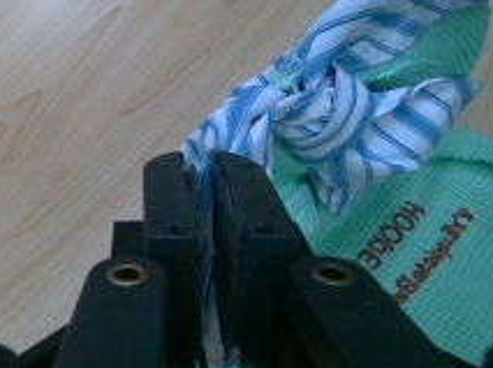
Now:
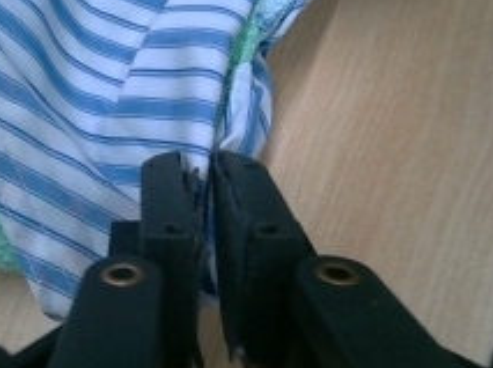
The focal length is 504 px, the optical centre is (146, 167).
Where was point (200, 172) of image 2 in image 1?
moved
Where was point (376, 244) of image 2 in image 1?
out of view
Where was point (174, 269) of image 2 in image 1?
on the gripper
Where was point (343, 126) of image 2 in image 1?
out of view
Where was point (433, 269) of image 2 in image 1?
out of view
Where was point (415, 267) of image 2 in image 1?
out of view
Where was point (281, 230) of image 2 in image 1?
on the gripper
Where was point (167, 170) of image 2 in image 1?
on the gripper
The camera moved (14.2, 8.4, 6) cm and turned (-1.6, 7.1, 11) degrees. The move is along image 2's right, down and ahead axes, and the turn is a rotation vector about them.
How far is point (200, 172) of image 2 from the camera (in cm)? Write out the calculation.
In image 1: it moved, so can't triangulate
Depth by eye ≈ 9.7 cm
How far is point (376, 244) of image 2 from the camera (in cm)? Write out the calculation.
In image 1: out of view, so can't triangulate
Depth by eye ≈ 11.7 cm
